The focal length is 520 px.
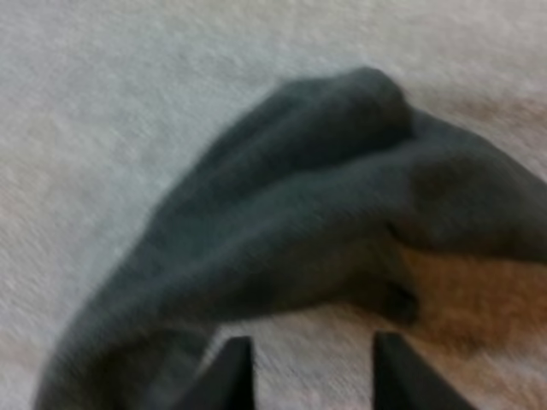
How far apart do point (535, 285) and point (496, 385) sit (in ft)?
0.175

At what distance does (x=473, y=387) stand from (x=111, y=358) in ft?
0.578

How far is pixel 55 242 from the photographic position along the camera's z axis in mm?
315

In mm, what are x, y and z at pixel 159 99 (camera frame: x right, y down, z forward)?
(-72, -68, 312)

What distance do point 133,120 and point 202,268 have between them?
0.166 metres

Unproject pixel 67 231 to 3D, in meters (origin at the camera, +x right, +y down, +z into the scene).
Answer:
(-0.127, 0.011, 0.314)

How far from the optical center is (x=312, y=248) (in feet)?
0.586

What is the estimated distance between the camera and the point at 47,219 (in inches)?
12.50

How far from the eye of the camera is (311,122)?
0.200 meters

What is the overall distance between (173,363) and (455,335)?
0.473ft

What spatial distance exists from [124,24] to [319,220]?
21.6cm

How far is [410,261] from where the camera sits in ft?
0.649

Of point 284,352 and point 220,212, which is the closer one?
point 220,212

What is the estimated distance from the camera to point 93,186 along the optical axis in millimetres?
314

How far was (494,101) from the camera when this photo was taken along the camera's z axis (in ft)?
0.890

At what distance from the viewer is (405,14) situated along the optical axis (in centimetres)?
28.4

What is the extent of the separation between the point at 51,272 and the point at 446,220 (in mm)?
235

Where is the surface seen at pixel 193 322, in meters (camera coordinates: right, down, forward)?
(-0.033, 0.042, 0.198)

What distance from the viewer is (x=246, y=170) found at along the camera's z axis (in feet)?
0.647

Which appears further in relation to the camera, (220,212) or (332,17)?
(332,17)

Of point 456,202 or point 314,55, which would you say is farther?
point 314,55
